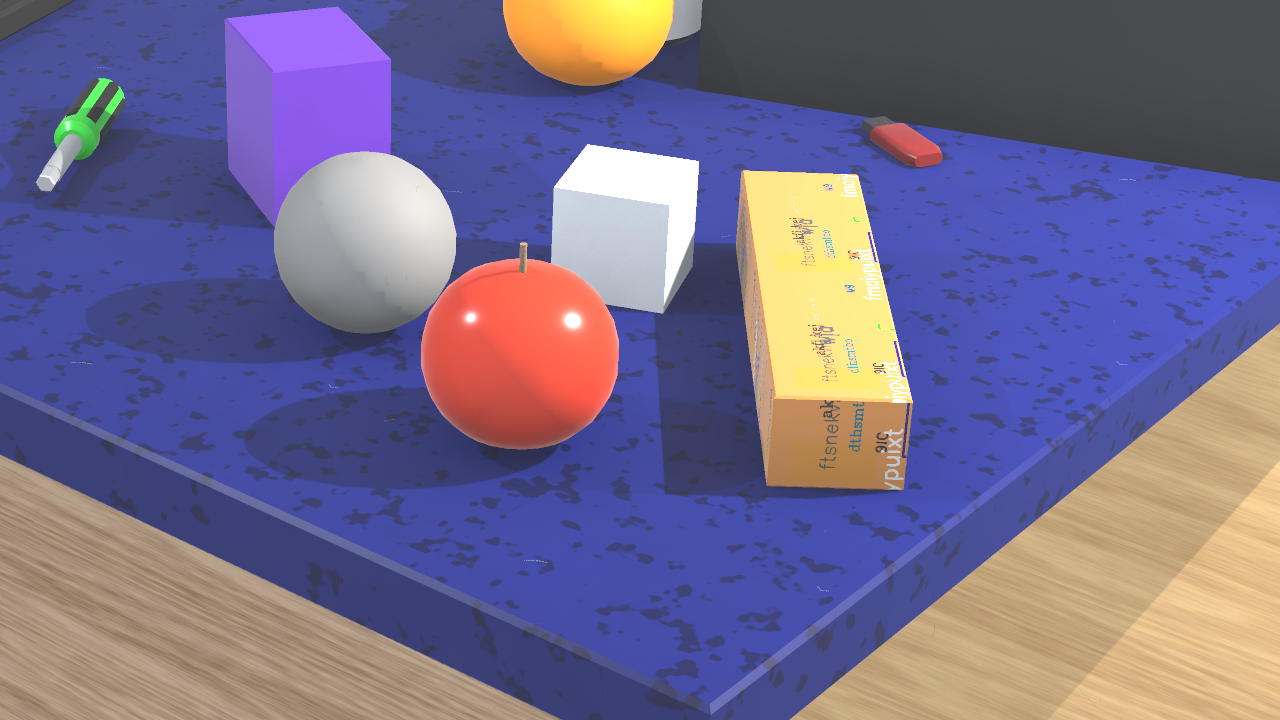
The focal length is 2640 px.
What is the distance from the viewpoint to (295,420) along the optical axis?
0.92m

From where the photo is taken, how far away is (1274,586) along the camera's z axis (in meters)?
1.88

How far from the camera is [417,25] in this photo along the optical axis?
1271 millimetres

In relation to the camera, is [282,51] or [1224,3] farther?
[1224,3]

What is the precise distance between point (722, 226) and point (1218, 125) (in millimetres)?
233

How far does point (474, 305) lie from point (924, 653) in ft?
4.21

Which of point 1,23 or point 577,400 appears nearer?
point 577,400

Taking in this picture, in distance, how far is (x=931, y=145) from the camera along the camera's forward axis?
45.16 inches

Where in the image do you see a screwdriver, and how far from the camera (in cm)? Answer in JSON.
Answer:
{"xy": [83, 128], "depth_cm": 109.7}

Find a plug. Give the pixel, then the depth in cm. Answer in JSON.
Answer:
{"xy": [902, 142], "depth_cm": 114.9}

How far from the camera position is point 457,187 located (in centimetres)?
110.0

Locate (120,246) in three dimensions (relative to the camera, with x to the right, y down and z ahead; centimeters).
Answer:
(-20.4, -4.5, 103.3)

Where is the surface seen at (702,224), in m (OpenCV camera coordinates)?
(0.026, -0.055, 1.079)

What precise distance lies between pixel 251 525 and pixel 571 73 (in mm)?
379

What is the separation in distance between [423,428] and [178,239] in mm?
181

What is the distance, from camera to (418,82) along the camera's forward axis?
1.20 meters

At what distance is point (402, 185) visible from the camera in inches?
37.25

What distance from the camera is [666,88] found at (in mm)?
1213

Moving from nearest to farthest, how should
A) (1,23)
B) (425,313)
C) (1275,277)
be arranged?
(425,313), (1275,277), (1,23)
